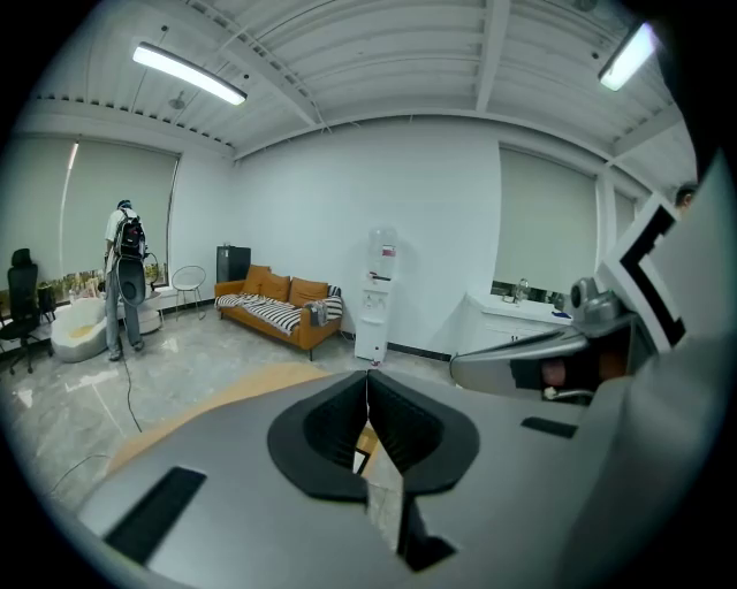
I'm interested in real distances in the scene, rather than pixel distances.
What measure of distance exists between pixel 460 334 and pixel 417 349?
0.476 metres

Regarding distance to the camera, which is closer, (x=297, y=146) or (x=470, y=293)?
(x=470, y=293)

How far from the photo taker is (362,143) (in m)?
1.617

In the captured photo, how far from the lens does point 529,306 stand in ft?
3.984

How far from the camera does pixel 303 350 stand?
167.9 cm

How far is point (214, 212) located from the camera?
214.6 cm

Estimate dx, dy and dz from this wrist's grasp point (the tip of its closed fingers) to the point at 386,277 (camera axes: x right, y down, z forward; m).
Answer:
(0.165, -0.167, 1.413)

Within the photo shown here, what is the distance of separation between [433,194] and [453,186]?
212 millimetres

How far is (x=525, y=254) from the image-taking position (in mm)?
1417

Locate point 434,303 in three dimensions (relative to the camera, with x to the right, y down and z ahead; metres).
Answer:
(0.679, 0.125, 1.670)

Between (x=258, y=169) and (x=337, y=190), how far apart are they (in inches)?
61.62

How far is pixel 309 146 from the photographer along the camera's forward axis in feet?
5.944

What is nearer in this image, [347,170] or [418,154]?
[418,154]

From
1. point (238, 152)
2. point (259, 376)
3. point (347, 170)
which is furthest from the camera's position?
point (238, 152)

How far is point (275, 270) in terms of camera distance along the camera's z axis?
223.6 cm

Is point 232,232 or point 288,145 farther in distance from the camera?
point 232,232

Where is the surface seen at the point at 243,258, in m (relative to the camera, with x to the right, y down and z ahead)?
(-1.827, -0.482, 2.252)

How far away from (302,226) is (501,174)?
2.323 m

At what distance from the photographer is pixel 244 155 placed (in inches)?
81.35

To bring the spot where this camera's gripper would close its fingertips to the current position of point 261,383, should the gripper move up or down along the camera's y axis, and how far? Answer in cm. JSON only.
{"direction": "down", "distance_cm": 35.0}

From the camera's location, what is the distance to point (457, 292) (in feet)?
5.202

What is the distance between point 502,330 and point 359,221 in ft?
5.430

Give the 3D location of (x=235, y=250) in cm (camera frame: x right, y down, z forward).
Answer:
(-187.2, -57.9, 211.3)

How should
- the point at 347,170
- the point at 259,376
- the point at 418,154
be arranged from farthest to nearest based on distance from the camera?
the point at 347,170 > the point at 418,154 > the point at 259,376

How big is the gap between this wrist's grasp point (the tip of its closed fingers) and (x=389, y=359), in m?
1.739

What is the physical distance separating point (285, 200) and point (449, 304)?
92.58 inches

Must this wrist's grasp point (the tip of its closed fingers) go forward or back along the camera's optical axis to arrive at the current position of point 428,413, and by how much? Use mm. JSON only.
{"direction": "back", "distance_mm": 49}
